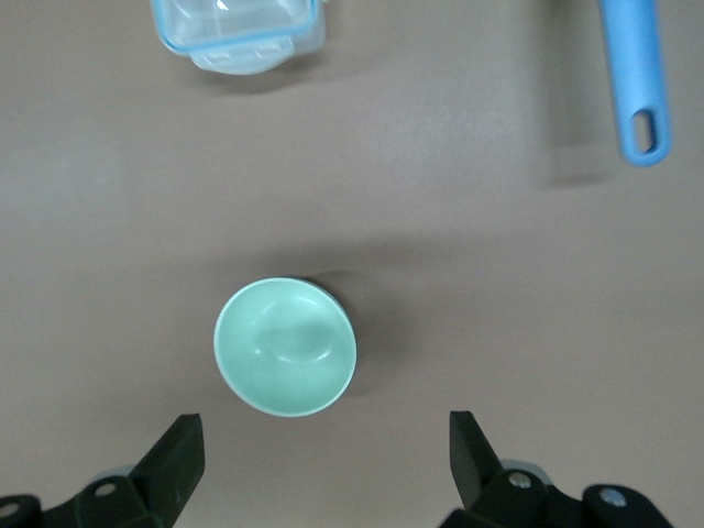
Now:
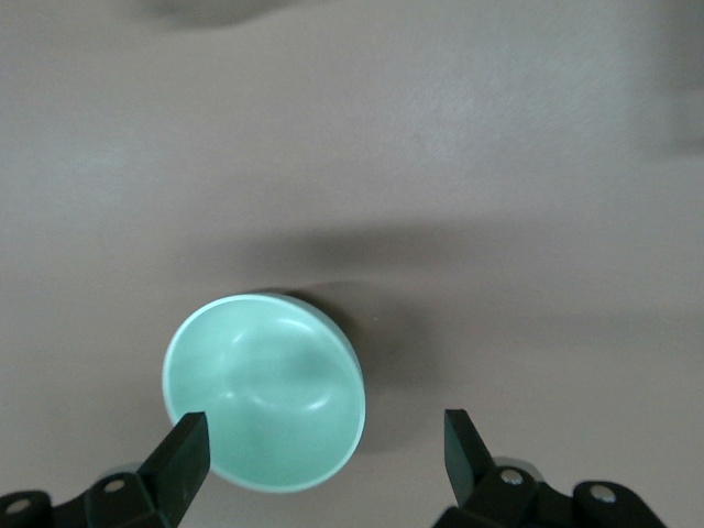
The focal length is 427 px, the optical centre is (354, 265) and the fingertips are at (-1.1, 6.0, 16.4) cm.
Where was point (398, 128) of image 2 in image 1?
[377, 165]
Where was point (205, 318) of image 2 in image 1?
[245, 295]
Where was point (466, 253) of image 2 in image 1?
[427, 253]
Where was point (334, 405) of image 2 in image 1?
[333, 358]
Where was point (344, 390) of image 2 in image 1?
[341, 348]
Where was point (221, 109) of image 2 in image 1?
[253, 149]
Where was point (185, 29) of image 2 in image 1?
[229, 94]
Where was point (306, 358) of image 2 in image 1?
[314, 325]
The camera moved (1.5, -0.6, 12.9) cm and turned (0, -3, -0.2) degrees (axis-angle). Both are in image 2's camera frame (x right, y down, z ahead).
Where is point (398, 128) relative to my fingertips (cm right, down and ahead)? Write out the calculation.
Same point in image 1: (377, 165)
Lens distortion: small
With the camera's turn undone = (377, 165) rotated by (0, 3, 0.2) degrees = (400, 165)
Shift in y = 165 - 128 = 37 px
Pixels from centre = 165 - 265 = -100 px
Depth = (focal length * move down - pixels from centre * move ahead) / shift = (427 * (-0.6) - (-100) * 12.9) / 37 = (-256.2 - (-1290)) / 37 = 1033.8 / 37 = 27.9 cm
Right of the camera = (x - centre x) * depth / focal length = (398 - 354) * 27.9 / 427 = 2.9 cm
Down from the camera = (y - centre y) * depth / focal length = (128 - 265) * 27.9 / 427 = -9.0 cm
Offset = (right, down, depth) - fingertips = (2.9, -9.0, 27.9) - (-1.1, 6.0, 16.4) = (4.0, -15.0, 11.5) cm
Would closing now pinch that exact spot? no
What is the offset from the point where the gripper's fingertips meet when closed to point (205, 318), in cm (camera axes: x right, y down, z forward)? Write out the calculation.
Same point in image 1: (245, 295)
Lens distortion: small
With the camera's turn undone = (245, 295) rotated by (0, 3, 0.2) degrees = (268, 294)
Shift in x = 268 - 205 = 63 px
Pixels from centre = 268 - 354 = -86 px
Depth = (focal length * move right - pixels from centre * move ahead) / shift = (427 * 1.5 - (-86) * 12.9) / 63 = (640.5 - (-1109.4)) / 63 = 1749.9 / 63 = 27.8 cm
Right of the camera = (x - centre x) * depth / focal length = (205 - 354) * 27.8 / 427 = -9.7 cm
Down from the camera = (y - centre y) * depth / focal length = (318 - 265) * 27.8 / 427 = 3.5 cm
Offset = (right, down, depth) - fingertips = (-9.7, 3.5, 27.8) - (-1.1, 6.0, 16.4) = (-8.6, -2.5, 11.4) cm
Would closing now pinch that exact spot? no
